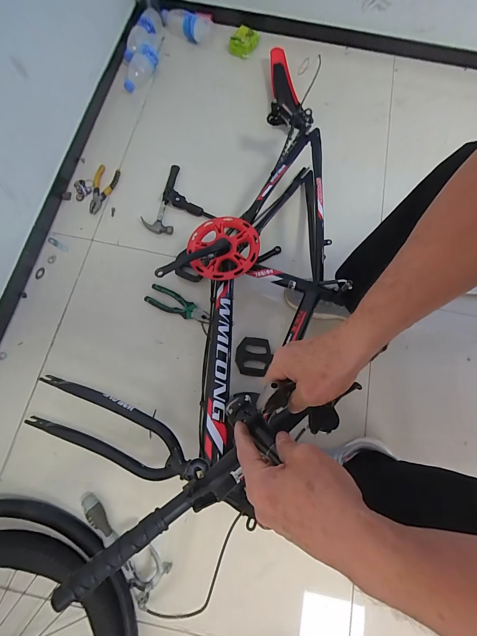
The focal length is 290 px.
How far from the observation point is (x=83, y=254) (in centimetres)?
78.8

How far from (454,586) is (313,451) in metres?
0.115

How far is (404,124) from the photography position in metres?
1.126

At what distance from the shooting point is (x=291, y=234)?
831 mm

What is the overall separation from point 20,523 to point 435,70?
1.716m

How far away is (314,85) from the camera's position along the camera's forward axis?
87.9cm

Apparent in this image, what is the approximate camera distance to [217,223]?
0.696 meters

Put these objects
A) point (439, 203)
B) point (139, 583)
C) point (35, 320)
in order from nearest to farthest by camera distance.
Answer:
point (439, 203), point (139, 583), point (35, 320)

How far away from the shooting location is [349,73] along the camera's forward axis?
97.1 cm

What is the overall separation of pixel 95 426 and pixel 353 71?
52.07 inches

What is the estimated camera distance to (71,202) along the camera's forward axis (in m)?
0.815

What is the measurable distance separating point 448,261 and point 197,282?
59.9cm

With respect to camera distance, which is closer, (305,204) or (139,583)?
(139,583)

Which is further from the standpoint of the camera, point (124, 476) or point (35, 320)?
point (35, 320)

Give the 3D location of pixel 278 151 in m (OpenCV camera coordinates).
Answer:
(0.126, -0.518, 0.917)

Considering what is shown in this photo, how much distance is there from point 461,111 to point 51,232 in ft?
4.743

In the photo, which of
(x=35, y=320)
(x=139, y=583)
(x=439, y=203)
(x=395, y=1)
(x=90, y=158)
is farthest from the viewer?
(x=395, y=1)

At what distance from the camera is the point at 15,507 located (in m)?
0.599

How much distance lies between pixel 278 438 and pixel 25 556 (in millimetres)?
580

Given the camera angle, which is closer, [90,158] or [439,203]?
[439,203]

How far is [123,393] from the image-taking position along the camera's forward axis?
0.718 m

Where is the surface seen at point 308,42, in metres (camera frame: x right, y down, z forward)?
(0.239, -0.943, 1.006)

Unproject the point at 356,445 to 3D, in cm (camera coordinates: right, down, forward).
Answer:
(25.1, 27.2, 62.5)
